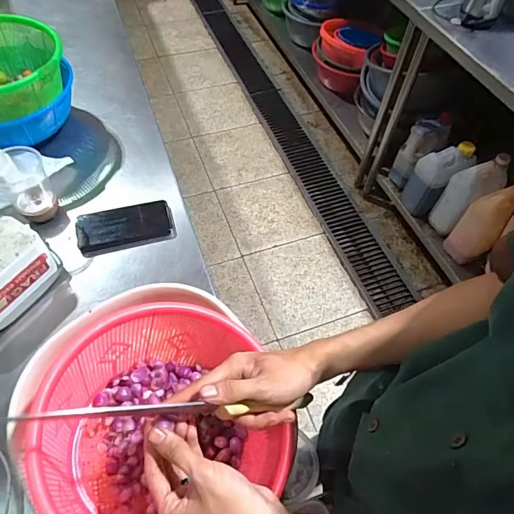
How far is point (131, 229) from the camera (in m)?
0.711
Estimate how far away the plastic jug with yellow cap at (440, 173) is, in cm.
154.2
